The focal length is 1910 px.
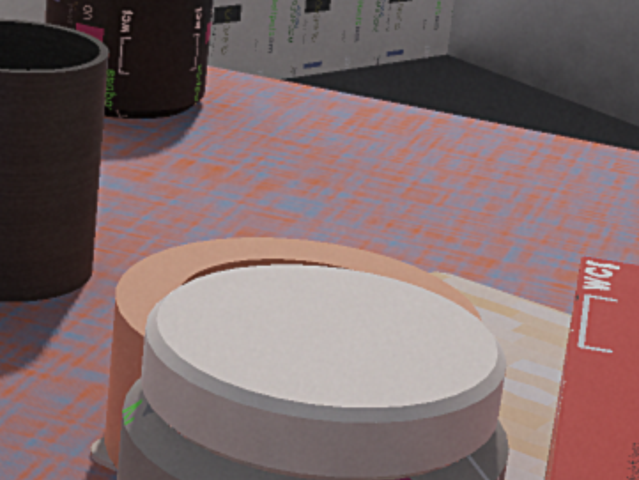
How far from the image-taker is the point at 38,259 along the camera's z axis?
0.688 m

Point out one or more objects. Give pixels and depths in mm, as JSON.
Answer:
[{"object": "jar", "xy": [308, 459], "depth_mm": 343}]

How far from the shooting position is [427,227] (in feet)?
2.654

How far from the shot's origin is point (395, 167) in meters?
0.879

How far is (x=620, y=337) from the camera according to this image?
1.602ft

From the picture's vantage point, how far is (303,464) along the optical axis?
1.127 ft
